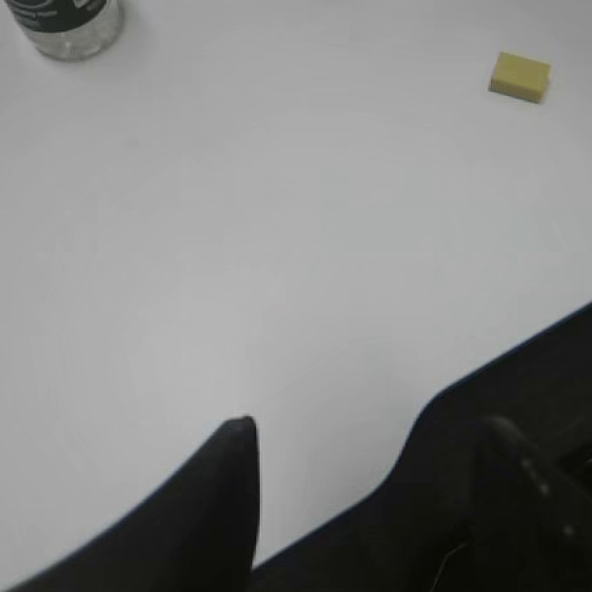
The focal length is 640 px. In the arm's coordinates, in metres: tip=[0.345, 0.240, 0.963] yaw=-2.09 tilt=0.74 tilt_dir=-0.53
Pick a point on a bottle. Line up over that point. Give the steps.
Bottle: at (67, 29)
Spot straight below the gripper: (350, 512)
Offset right in the picture ≈ -0.164 m
Offset up in the picture ≈ 0.260 m
Picture right, in the arm's axes = (cos(yaw), sin(yaw)) = (cos(-2.09), sin(-2.09)) = (-0.496, -0.868)
Picture up, in the arm's axes = (-sin(yaw), cos(yaw)) = (0.868, -0.496)
Move = offset right × picture right + offset up × picture up = -0.164 × (-0.496, -0.868) + 0.260 × (0.868, -0.496) = (0.307, 0.013) m
New position = tip + move = (0.345, 0.240) + (0.307, 0.013) = (0.652, 0.253) m
Distance to move = √(0.307² + 0.013²) = 0.307 m
Lined up before moving (within 0.02 m)? 0.307 ≥ 0.02, so no
